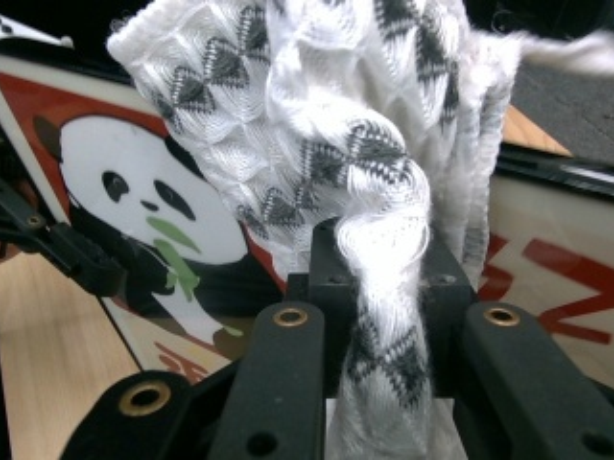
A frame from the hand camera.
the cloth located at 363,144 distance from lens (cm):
8
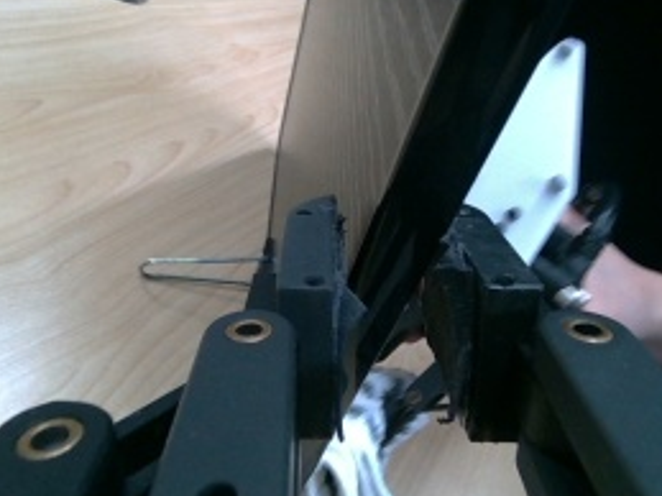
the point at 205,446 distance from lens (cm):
6
